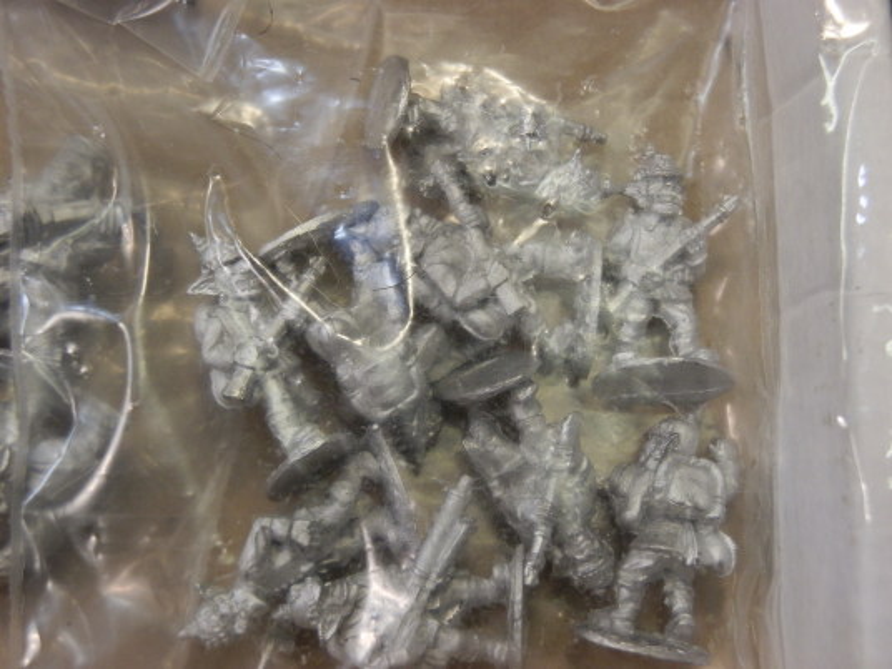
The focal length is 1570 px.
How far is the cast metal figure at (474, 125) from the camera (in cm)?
19.5
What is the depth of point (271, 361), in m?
0.184
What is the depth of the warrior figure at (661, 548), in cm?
19.5
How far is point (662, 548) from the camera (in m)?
0.188
